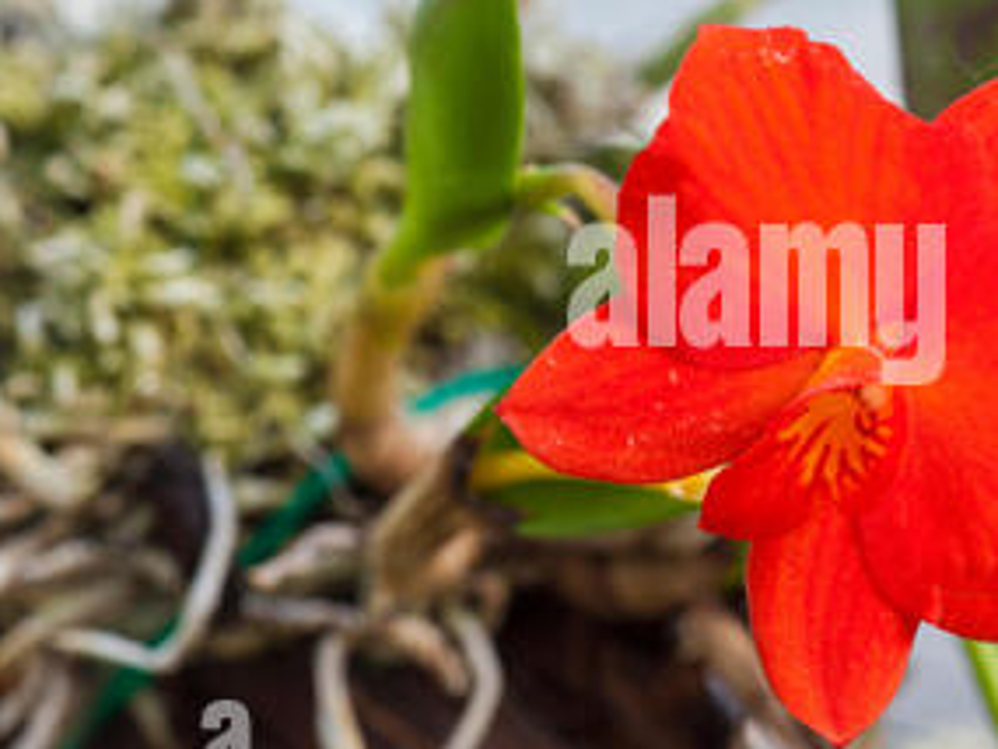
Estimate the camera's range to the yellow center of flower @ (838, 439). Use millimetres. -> 174
